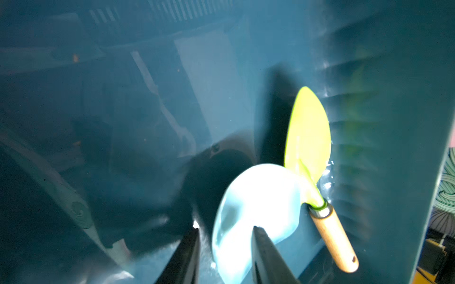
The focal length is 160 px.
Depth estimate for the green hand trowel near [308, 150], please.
about 11.7 cm
